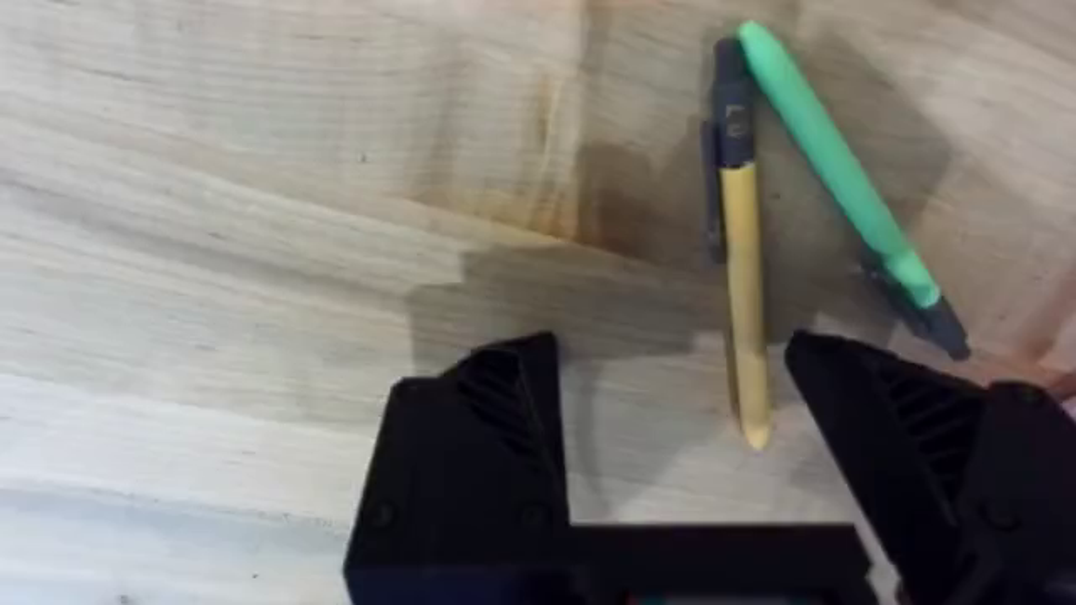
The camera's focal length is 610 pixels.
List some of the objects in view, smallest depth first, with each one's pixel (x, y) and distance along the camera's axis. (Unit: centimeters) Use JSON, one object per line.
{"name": "yellow pen", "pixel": [733, 142], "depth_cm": 17.0}
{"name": "green pen", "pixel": [895, 264], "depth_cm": 19.3}

